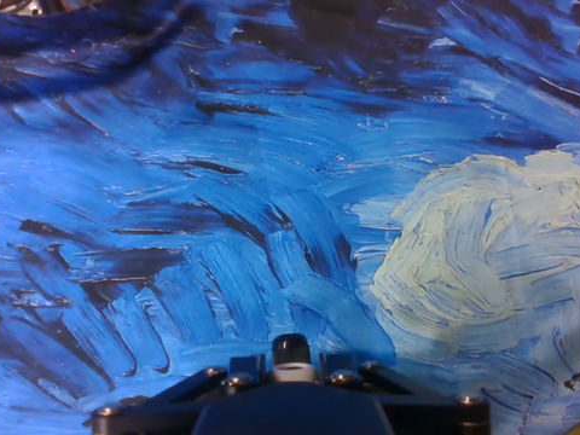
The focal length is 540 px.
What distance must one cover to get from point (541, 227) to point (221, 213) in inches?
9.61

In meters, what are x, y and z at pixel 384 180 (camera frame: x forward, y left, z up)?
(0.416, -0.073, 0.028)

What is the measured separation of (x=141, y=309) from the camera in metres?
0.404

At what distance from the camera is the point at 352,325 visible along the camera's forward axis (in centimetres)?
40.6

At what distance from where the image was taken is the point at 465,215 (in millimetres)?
415

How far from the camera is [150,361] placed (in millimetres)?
402

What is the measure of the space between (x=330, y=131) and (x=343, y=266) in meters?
0.104

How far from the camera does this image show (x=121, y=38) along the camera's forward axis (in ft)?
1.369

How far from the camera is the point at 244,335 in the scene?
0.404 meters

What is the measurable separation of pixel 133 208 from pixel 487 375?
0.291 meters

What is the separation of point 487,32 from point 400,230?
0.567ft

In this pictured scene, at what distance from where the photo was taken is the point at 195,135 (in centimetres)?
41.6

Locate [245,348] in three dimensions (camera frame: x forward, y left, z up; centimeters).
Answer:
(40.3, 3.2, -9.6)

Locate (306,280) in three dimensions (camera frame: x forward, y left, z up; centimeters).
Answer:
(40.8, -1.2, -4.8)

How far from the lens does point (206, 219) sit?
0.411 meters

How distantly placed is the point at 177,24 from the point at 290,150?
0.424 ft

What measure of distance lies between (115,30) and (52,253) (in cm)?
17.2

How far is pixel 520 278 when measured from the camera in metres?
0.411
